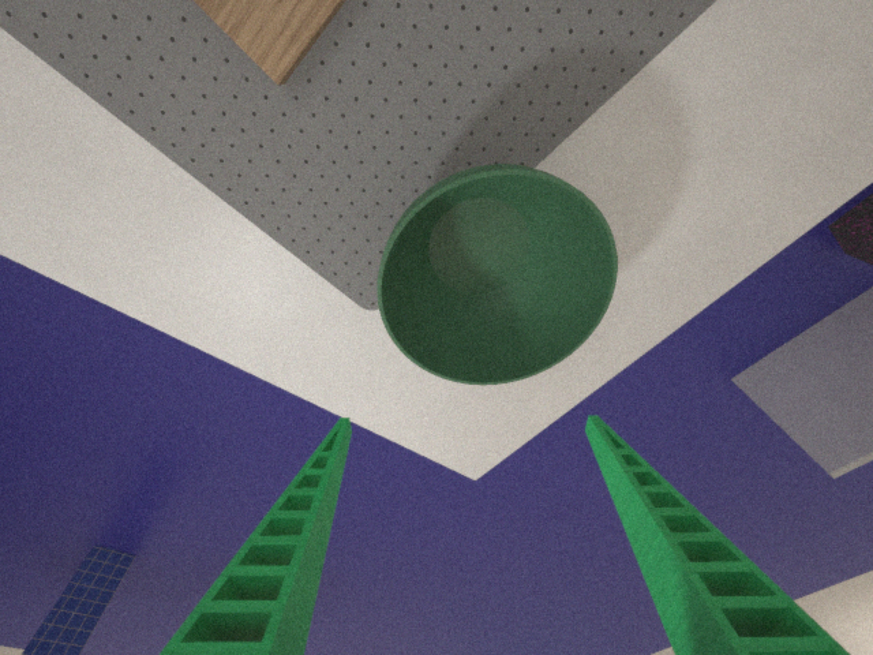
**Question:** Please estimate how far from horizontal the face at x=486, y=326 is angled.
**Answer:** Roughly 59°.

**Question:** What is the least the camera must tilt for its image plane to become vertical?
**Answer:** Roughly 56°.

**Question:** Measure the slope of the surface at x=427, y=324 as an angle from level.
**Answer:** Roughly 66°.

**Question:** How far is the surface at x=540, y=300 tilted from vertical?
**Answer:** Roughly 31°.

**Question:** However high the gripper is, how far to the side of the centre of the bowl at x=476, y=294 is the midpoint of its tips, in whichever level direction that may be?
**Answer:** Roughly 34 mm.

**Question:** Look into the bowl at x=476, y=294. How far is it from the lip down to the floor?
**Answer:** Roughly 72 mm.

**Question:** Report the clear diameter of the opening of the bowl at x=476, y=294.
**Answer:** Roughly 137 mm.

